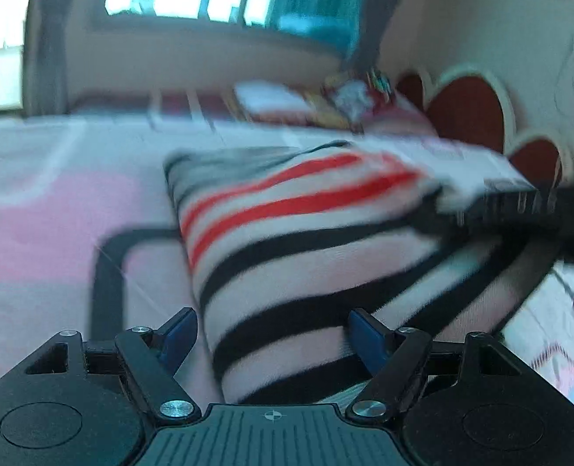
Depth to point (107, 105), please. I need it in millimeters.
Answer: 1354 mm
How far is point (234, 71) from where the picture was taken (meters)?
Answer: 1.717 m
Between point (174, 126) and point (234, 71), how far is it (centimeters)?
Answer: 149.0 cm
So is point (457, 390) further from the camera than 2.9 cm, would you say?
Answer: Yep
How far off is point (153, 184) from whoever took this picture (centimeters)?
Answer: 30.6 cm
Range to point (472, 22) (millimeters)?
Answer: 1421 mm
